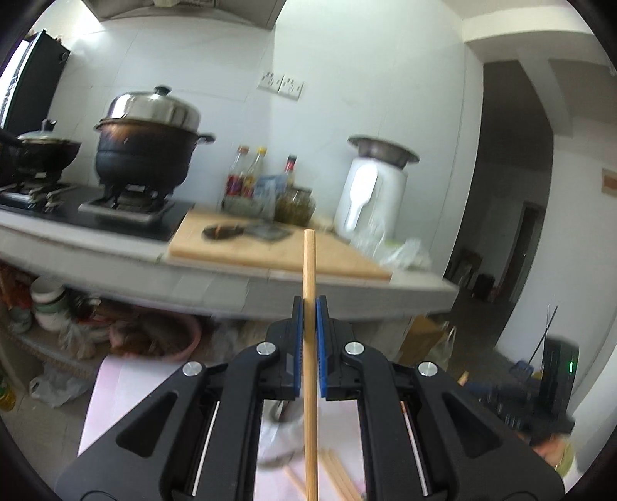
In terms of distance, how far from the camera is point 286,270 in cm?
39.2

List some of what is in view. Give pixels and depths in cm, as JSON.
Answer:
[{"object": "wooden chopstick", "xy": [309, 270], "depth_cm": 13.4}]

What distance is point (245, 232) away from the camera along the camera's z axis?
49.8 cm

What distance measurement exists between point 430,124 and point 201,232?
124.1 centimetres

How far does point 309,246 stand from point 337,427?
473 mm

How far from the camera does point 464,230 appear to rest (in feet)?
13.088

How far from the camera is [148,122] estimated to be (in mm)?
352

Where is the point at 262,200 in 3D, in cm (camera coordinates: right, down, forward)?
(-15.7, -14.6, 75.1)

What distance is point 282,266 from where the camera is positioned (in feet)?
1.273

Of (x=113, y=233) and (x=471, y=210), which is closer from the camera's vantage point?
(x=113, y=233)

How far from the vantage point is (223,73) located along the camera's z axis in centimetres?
67.6

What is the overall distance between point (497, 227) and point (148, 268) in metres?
5.058

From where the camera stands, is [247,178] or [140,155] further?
[247,178]

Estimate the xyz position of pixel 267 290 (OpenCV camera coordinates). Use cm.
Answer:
(-7.0, 7.3, 37.6)

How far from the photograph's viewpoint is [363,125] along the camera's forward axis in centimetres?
93.0

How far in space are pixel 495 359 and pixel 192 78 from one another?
3.036 metres

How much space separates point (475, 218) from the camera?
3.832m

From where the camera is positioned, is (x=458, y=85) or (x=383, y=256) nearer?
(x=383, y=256)
